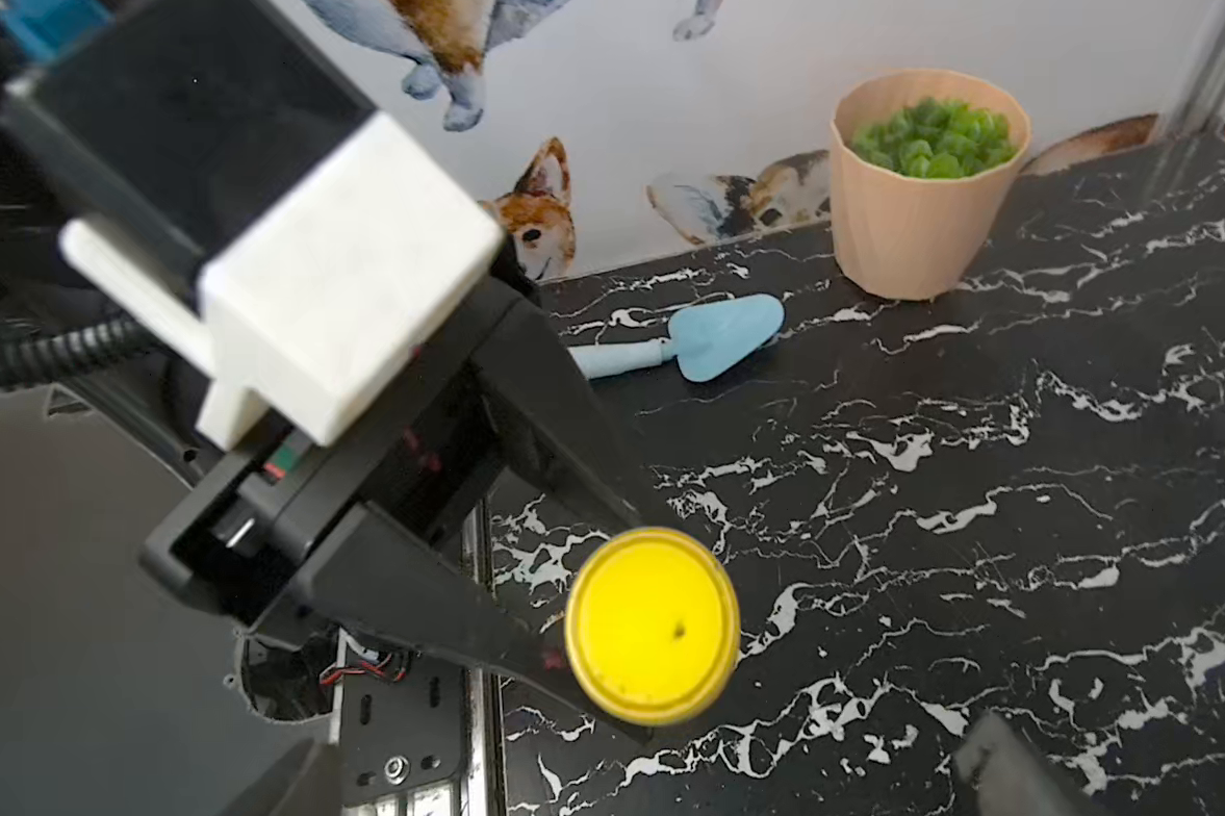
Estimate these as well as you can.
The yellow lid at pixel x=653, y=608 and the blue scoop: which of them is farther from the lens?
blue scoop
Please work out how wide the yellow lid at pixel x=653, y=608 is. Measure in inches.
1.3
